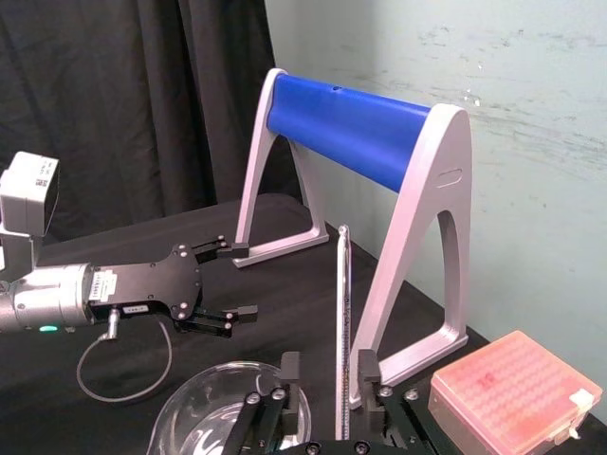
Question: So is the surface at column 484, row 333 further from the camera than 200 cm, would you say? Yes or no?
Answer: No

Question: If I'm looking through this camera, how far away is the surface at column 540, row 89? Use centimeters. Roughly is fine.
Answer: 55 cm

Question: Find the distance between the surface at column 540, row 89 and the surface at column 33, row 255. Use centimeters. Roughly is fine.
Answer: 66 cm

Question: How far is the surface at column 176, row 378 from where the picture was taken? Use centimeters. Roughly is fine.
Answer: 40 cm

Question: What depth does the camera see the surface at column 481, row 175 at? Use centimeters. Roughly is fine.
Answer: 68 cm

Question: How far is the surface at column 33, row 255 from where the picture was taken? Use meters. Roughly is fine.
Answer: 0.28 m

